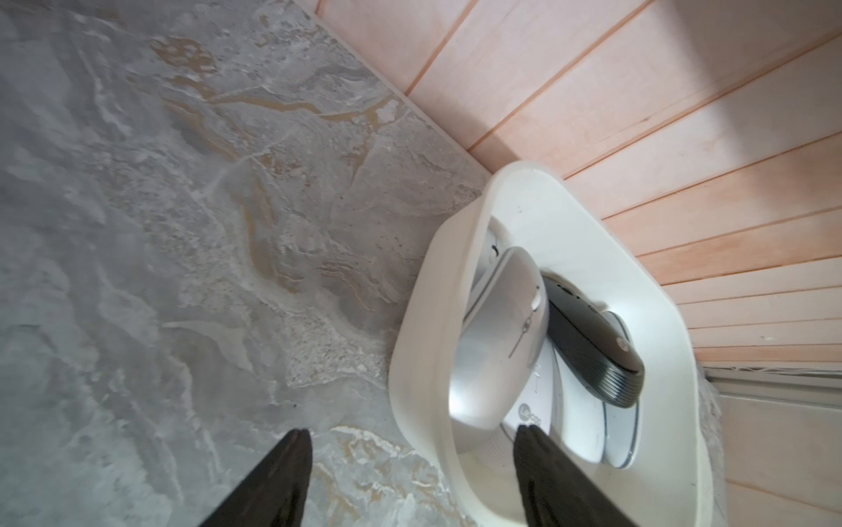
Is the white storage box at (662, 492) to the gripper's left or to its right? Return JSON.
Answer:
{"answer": "right"}
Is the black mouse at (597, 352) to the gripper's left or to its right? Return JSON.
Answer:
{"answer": "right"}
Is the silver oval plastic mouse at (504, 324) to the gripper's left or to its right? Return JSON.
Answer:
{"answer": "right"}
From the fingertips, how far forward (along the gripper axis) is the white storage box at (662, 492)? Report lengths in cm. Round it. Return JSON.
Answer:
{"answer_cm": 5}
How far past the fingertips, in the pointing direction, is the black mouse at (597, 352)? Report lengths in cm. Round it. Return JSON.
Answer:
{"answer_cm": 9}
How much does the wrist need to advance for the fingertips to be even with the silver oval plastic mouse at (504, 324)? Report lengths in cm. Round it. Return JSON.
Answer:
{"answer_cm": 6}
